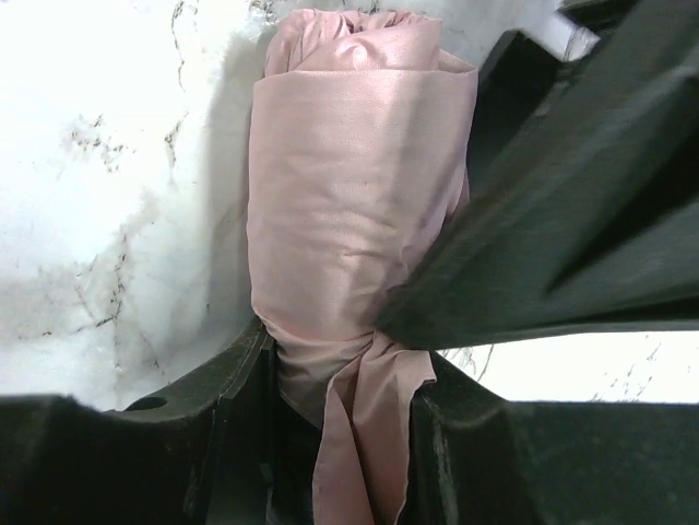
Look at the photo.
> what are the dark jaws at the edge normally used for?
gripping and picking things up
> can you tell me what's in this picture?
a bundle of folded pale pink fabric sits between dark gripper parts, over a white marbled surface with dark veins.
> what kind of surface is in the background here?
a white marble-look surface
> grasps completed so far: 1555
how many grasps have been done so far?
1555 grasps have been completed so far.
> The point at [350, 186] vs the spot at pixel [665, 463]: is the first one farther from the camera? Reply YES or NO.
YES
